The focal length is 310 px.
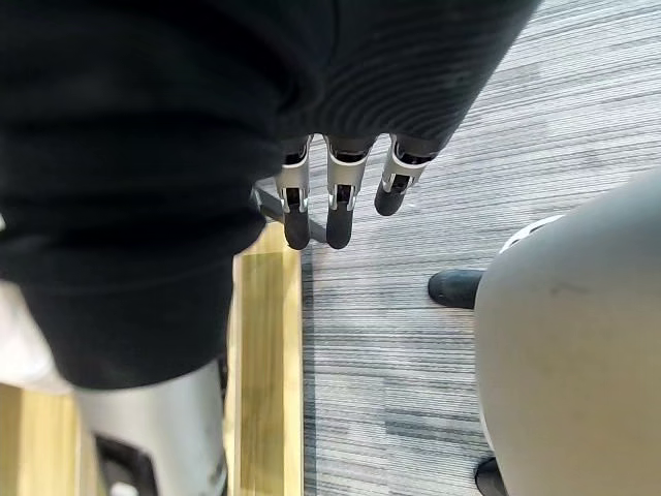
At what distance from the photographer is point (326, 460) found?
0.592m

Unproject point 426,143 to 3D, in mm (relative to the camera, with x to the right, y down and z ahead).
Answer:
(34, -38, 100)

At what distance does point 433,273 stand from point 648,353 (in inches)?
17.69

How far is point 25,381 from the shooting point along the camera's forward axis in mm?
210

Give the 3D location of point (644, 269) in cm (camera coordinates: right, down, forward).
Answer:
(11.7, 0.4, 11.1)

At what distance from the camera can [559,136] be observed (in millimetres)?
491

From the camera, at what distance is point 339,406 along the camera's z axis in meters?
0.593

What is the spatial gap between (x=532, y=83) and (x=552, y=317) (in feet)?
1.802

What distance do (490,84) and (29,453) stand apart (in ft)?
2.513

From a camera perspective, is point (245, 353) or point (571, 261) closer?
point (571, 261)

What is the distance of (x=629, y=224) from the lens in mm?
119

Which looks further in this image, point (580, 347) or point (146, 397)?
point (580, 347)

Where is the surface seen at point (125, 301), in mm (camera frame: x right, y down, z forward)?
(-29, 6, 47)

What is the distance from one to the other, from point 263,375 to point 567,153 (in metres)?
0.614

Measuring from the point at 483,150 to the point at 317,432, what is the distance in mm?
602

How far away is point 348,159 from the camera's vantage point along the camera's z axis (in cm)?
12.8

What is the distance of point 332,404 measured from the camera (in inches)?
23.60

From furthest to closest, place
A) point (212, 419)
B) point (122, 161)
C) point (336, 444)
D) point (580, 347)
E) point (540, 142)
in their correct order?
point (336, 444), point (540, 142), point (580, 347), point (212, 419), point (122, 161)

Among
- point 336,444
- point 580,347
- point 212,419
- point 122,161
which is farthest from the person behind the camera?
point 336,444

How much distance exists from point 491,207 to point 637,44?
12.72 inches

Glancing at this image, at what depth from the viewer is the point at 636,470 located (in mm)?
109

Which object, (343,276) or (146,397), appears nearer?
(146,397)

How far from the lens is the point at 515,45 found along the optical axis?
20.86 inches
